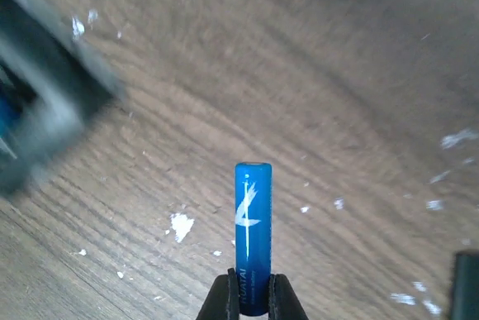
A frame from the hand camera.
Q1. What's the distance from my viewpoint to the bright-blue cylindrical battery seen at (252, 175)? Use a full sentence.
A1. From the lens, the bright-blue cylindrical battery seen at (252, 175) is about 3 inches away.

